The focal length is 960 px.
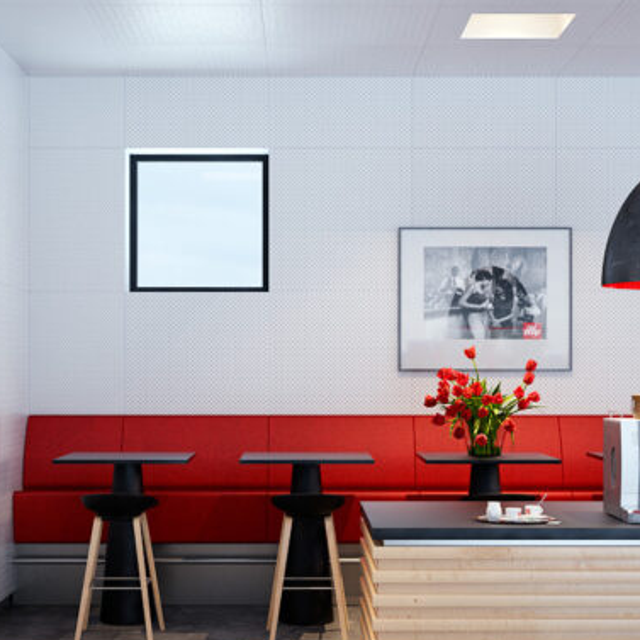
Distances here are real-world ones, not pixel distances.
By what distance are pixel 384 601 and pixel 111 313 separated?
11.3 feet

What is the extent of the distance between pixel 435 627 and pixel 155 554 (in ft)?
9.05

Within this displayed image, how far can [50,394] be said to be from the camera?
6274 mm

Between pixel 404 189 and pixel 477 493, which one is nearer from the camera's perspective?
pixel 477 493

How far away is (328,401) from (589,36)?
2724mm

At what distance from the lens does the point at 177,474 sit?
6.09 metres

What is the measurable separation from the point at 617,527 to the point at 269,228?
3515 millimetres

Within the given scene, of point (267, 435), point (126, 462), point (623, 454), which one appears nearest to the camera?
point (623, 454)

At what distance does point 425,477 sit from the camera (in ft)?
20.1

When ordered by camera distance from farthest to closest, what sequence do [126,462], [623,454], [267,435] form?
1. [267,435]
2. [126,462]
3. [623,454]

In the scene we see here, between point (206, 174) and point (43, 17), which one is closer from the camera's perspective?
point (43, 17)

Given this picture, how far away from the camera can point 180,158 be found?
6.46 meters

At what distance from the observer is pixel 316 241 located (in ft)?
21.1

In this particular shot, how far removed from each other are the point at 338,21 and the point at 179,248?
6.29ft

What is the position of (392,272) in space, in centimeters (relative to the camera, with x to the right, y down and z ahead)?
(48, -31, 642)

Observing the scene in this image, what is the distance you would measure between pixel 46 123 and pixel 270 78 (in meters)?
1.51

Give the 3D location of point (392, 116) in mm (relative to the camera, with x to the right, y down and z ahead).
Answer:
(483, -1349, 6468)

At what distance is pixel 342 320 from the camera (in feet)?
21.0

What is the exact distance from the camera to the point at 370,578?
3.63 m

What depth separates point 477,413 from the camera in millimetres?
5053

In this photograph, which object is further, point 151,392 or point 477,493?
point 151,392

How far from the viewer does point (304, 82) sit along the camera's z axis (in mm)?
6446

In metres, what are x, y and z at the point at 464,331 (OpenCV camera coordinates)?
(0.95, 0.08, 6.38)
